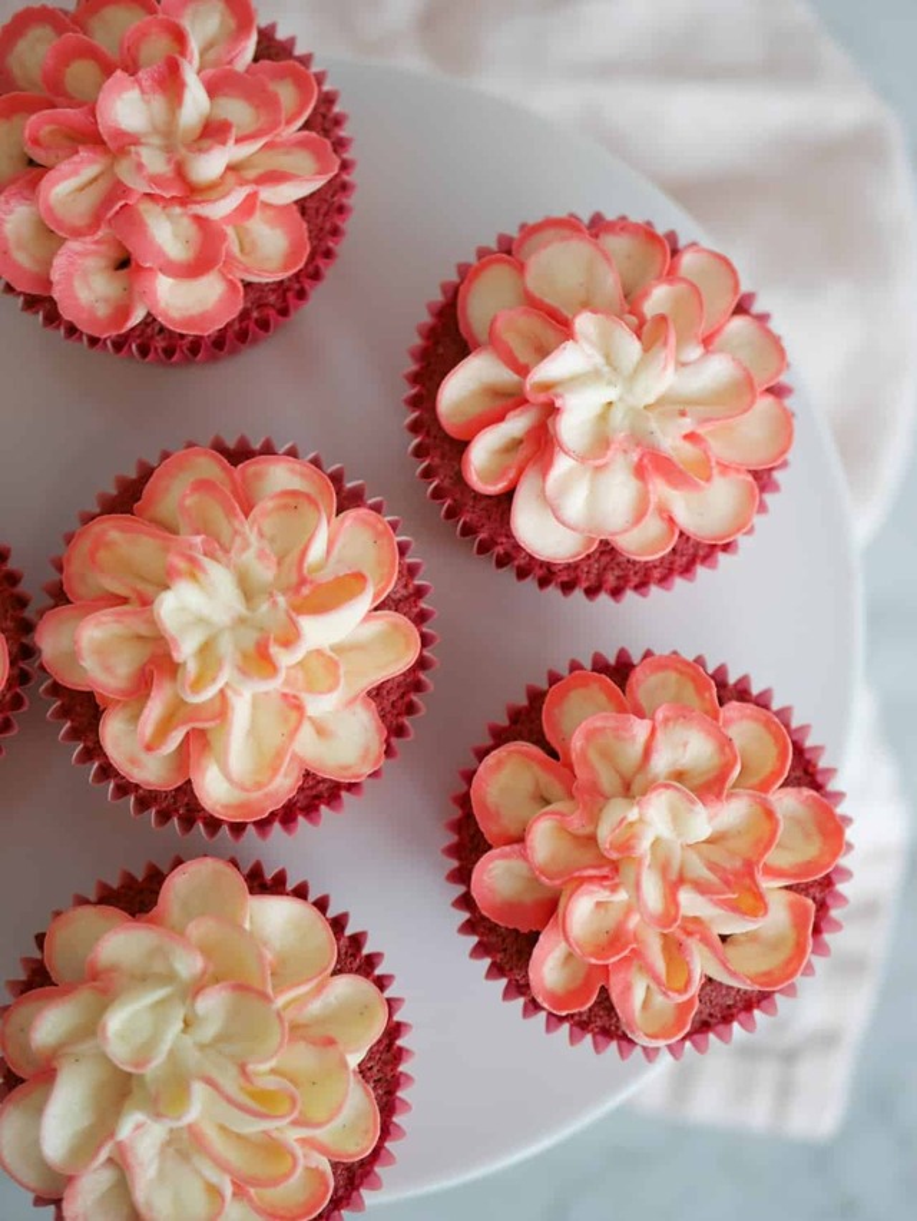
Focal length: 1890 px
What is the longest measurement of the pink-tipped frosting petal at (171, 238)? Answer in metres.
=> approximately 0.020 metres
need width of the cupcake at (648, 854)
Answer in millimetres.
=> approximately 70 millimetres
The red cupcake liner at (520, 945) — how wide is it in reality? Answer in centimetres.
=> approximately 7.1 centimetres
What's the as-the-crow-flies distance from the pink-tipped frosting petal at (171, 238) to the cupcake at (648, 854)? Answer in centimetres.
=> approximately 13.5 centimetres
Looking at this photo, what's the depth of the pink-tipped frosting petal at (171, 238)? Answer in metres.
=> approximately 0.331 metres
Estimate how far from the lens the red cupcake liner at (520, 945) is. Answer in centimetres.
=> approximately 33.8 centimetres
